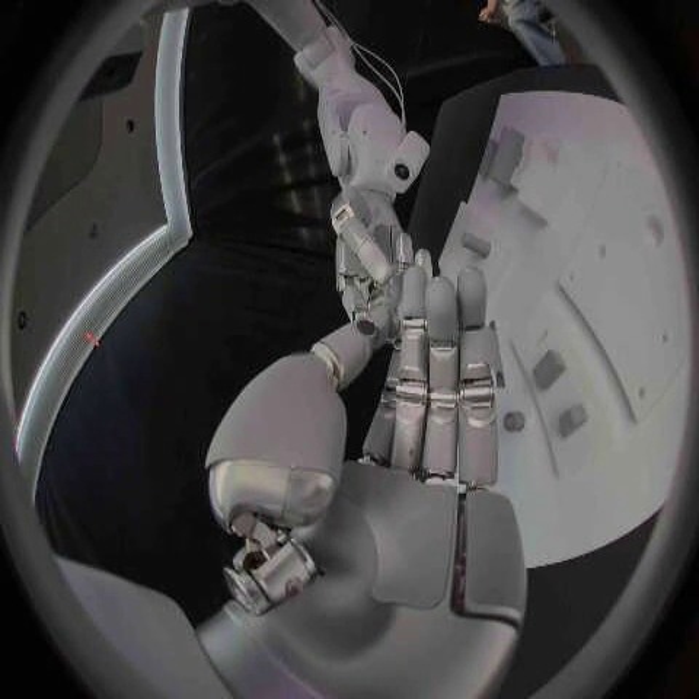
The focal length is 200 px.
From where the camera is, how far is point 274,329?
1011 mm

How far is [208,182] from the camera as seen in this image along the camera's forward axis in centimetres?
116.6

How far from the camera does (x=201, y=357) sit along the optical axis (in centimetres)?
84.1

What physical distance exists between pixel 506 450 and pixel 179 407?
1088mm

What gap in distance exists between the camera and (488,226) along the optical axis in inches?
8.17

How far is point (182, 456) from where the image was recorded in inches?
23.54

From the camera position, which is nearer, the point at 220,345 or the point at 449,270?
the point at 449,270

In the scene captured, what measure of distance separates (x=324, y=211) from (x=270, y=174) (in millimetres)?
456

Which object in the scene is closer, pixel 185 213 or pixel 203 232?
pixel 185 213

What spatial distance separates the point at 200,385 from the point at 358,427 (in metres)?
0.754

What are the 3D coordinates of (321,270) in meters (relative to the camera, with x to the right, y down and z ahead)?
(-0.217, -0.448, 1.336)

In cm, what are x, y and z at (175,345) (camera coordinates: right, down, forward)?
(-96.6, -1.9, 83.7)

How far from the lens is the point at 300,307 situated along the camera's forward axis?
1124 mm

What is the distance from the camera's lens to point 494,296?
193 mm

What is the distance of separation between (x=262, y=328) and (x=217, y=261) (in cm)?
73.2

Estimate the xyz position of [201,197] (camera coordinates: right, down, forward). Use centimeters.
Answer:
(-128.3, -104.6, 122.0)

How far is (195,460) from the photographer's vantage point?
0.607 metres

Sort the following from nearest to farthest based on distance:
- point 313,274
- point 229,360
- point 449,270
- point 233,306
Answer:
point 449,270, point 229,360, point 233,306, point 313,274

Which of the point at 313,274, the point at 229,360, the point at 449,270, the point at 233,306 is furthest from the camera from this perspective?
the point at 313,274

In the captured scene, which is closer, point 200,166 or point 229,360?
point 229,360

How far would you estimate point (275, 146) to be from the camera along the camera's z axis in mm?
999

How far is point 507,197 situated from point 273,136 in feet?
4.738

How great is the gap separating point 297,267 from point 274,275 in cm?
17.4
